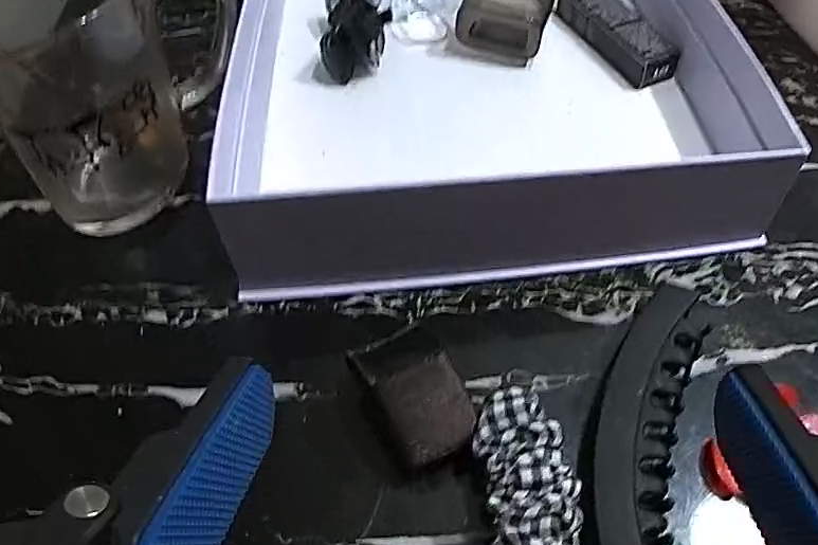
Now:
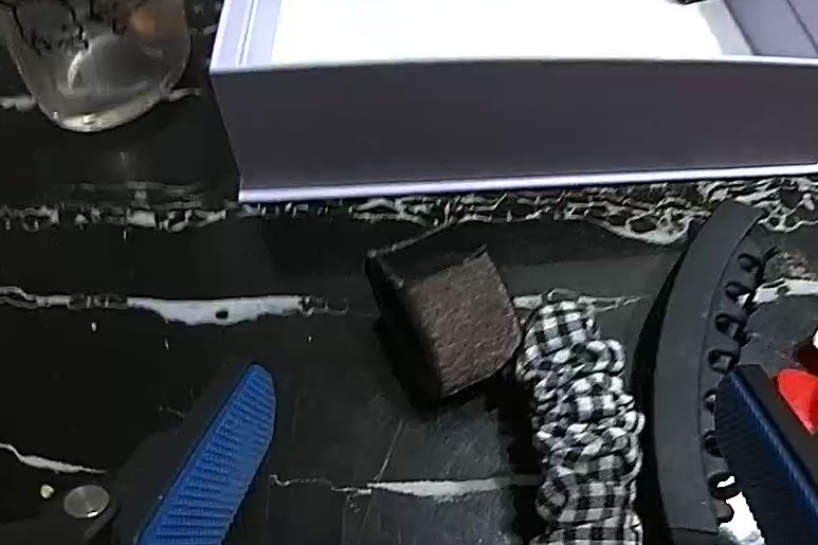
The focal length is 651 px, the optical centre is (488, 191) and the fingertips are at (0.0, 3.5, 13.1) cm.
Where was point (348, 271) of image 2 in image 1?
[336, 360]
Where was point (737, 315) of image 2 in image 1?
[672, 390]
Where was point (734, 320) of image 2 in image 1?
[670, 393]
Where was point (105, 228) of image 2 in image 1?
[123, 324]
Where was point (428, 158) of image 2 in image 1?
[401, 259]
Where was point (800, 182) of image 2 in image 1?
[743, 256]
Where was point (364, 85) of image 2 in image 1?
[337, 209]
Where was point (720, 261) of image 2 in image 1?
[657, 342]
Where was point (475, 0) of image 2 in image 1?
[443, 101]
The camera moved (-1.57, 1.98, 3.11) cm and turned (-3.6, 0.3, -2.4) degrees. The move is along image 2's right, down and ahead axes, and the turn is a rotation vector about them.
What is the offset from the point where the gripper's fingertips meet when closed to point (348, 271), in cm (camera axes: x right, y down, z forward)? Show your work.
Same point in image 1: (336, 360)
Lens distortion: too large to triangulate
Estimated depth ≈ 20.1 cm
Right of the camera = (x − centre x) × depth ÷ focal length = (348 − 488) × 20.1 ÷ 651 = -4.3 cm
Down from the camera = (y − centre y) × depth ÷ focal length = (271 − 191) × 20.1 ÷ 651 = 2.5 cm
Offset = (right, down, depth) − fingertips = (-4.3, 2.5, 20.1) − (0.0, 3.5, 13.1) = (-4.3, -1.0, 7.0) cm
Between the fingers? no
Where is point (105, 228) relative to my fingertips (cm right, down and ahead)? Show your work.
Same point in image 1: (123, 324)
Lens distortion: too large to triangulate
Estimated depth ≈ 20.0 cm
Right of the camera ≈ -13.5 cm
Down from the camera ≈ 1.3 cm
Offset = (right, down, depth) − fingertips = (-13.5, 1.3, 20.0) − (0.0, 3.5, 13.1) = (-13.5, -2.2, 6.9) cm
Between the fingers? no
